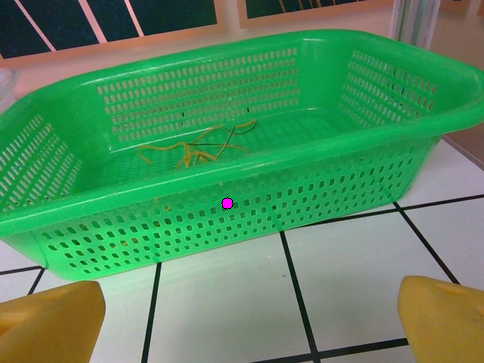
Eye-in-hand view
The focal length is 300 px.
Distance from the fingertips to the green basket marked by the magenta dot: 4 in.
